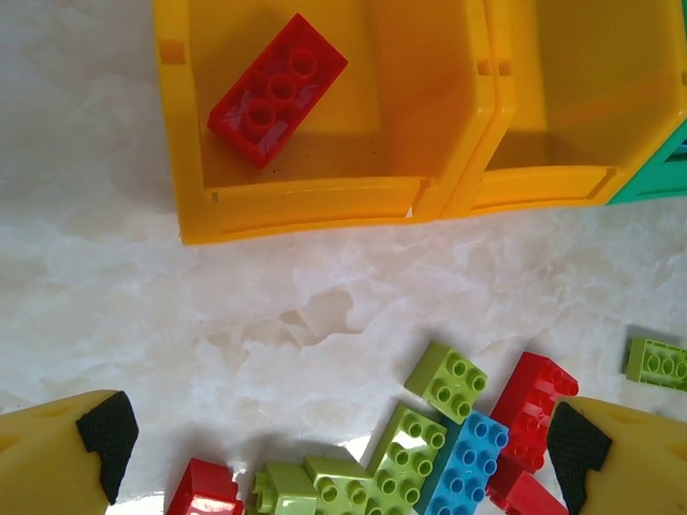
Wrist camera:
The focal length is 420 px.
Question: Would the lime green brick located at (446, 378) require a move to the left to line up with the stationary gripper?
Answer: yes

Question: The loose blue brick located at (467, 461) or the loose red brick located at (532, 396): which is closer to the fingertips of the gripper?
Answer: the loose blue brick

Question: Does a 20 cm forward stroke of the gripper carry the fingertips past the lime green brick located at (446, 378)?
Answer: yes

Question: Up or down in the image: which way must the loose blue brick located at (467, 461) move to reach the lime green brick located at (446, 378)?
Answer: up

